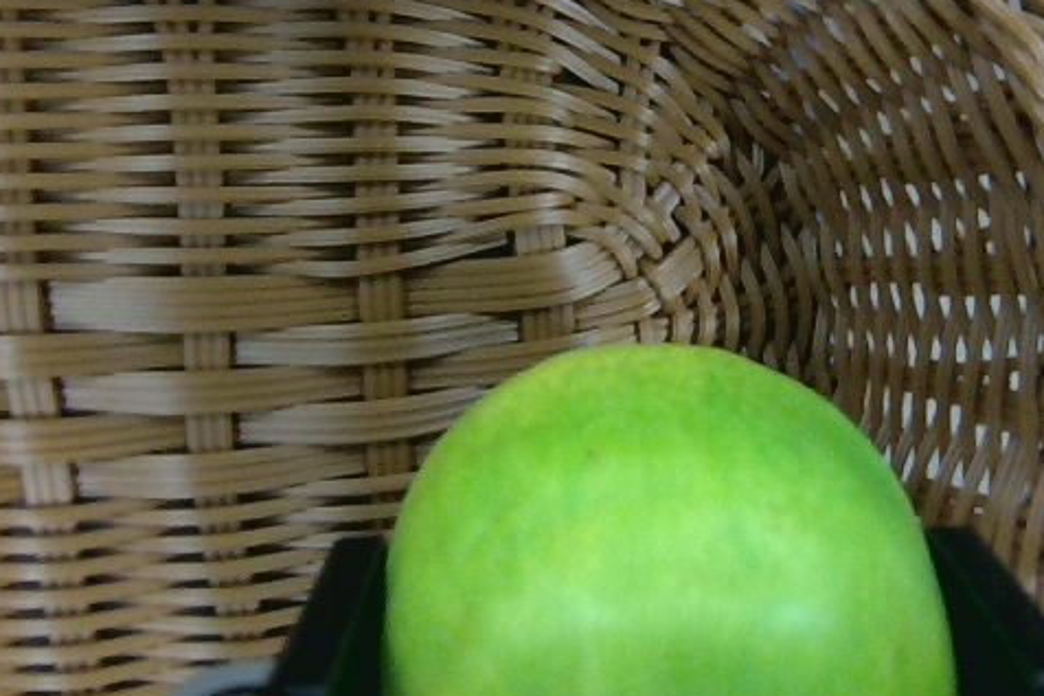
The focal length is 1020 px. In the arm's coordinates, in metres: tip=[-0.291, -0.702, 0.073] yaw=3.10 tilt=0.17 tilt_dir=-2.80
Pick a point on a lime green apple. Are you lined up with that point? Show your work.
Lime green apple: at (650, 539)
Going straight down, the gripper lands at: (649, 567)
Error right in the image ≈ -0.007 m
Error up in the image ≈ 0.019 m
Image right, in the arm's axes = (cos(yaw), sin(yaw)) = (cos(3.10), sin(3.10)) = (-0.999, 0.042)
Image up, in the arm's axes = (-sin(yaw), cos(yaw)) = (-0.042, -0.999)
Move = error right × image right + error up × image up = -0.007 × (-0.999, 0.042) + 0.019 × (-0.042, -0.999) = (0.006, -0.019) m
New position = tip + move = (-0.291, -0.702) + (0.006, -0.019) = (-0.285, -0.721) m
Distance to move = √(0.006² + (-0.019)²) = 0.01992 m
Lined up (within 0.02 m)? 0.01992 < 0.02, so yes
